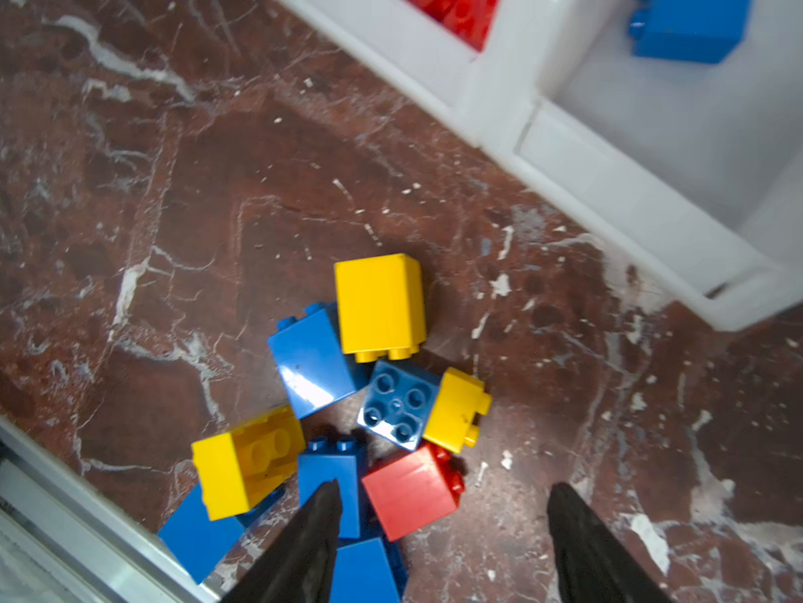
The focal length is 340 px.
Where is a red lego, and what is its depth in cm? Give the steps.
Pixel: (412, 488)
Opposite edges: (373, 507), (455, 468)
Size in the image = √((455 − 373)² + (507 − 468)²) = 91 px
Actual size ≈ 4.3 cm
Distance = focal length × actual size ÷ size in the image = 340 × 4.3 ÷ 91 = 16.1 cm
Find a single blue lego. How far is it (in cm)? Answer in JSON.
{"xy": [689, 28], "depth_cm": 13.9}
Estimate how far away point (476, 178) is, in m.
0.173
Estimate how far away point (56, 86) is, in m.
0.214
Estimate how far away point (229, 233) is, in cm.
19.5
